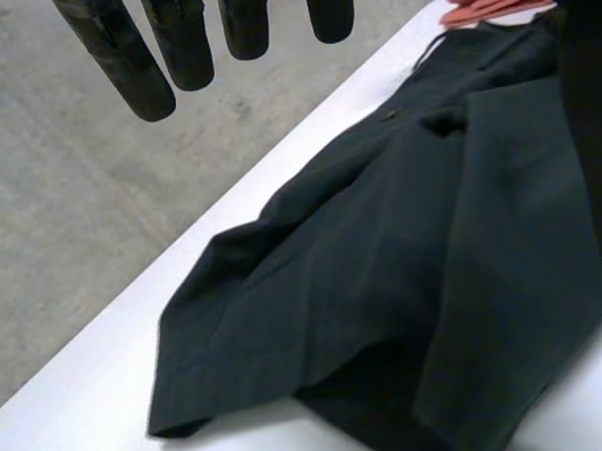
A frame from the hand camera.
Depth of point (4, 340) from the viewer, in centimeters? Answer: 62.4
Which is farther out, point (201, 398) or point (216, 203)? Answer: point (216, 203)
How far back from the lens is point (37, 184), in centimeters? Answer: 63.7
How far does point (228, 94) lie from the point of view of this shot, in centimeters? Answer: 75.1
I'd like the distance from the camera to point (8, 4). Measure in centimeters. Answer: 61.2
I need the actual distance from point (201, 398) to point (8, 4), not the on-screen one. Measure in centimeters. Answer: 53.2
